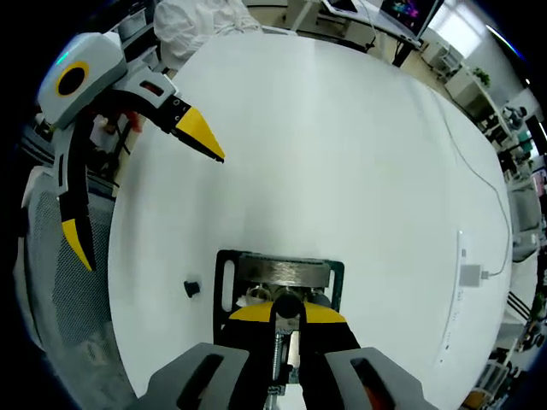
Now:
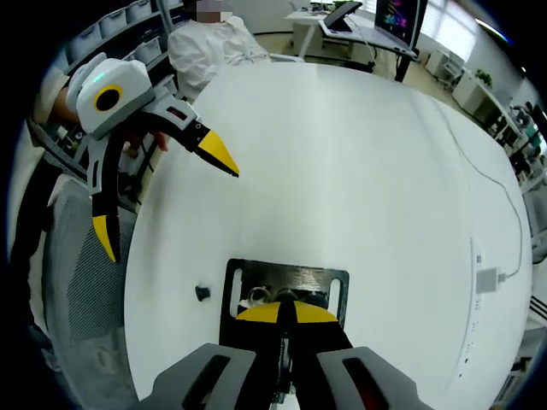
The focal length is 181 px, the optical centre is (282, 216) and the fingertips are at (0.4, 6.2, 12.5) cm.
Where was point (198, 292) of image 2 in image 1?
[187, 288]
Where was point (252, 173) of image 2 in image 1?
[239, 157]
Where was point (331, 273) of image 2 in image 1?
[328, 266]
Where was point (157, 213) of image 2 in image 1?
[135, 203]
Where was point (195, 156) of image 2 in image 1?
[173, 138]
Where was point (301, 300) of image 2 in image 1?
[305, 299]
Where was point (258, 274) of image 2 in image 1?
[251, 269]
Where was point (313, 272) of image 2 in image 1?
[312, 268]
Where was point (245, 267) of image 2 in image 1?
[236, 259]
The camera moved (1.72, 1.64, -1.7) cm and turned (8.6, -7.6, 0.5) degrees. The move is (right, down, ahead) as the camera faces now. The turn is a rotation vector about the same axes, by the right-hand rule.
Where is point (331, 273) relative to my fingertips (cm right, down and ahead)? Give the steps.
In image 1: (328, 266)
Lens distortion: small
Without the rotation = (328, 266) rotated by (-8.6, 7.6, -0.5) degrees = (359, 299)
Parallax in x = 359 - 331 = 28 px
Pixels from centre = 359 - 282 = 77 px
Depth = (focal length × move right - pixels from centre × move ahead) / parallax = (181 × 1.72 - 77 × (-1.7)) / 28 = (311.32 - (-130.9)) / 28 = 442.22 / 28 = 15.8 cm
Right of the camera ≈ 4.5 cm
Down from the camera ≈ 5.3 cm
From the fingertips = (right, down, depth) - fingertips = (4.5, 5.3, 15.8) - (0.4, 6.2, 12.5) = (4.1, -0.9, 3.3) cm
Would the fingertips close on that exact spot? no
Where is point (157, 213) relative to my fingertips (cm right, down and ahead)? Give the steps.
In image 1: (135, 203)
Lens distortion: too large to triangulate
Estimated depth ≈ 22.3 cm
Right of the camera ≈ -18.6 cm
Down from the camera ≈ -0.4 cm
From the fingertips = (right, down, depth) - fingertips = (-18.6, -0.4, 22.3) - (0.4, 6.2, 12.5) = (-19.0, -6.6, 9.8) cm
Would the fingertips close on that exact spot? no
